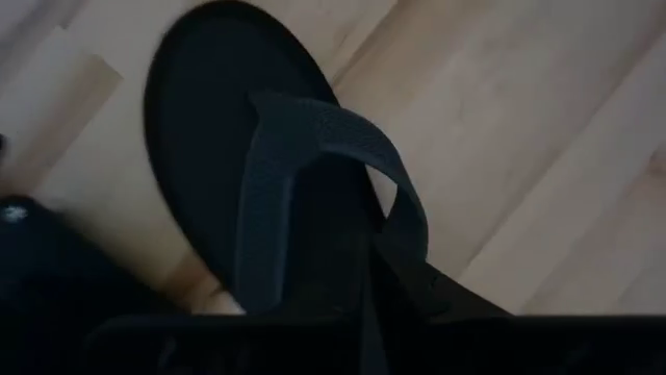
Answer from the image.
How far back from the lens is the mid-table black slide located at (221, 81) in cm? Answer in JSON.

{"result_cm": 17.7}

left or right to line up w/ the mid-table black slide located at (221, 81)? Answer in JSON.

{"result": "left"}

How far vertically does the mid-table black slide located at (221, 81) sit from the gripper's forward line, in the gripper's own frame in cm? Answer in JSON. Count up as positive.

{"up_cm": 4.9}

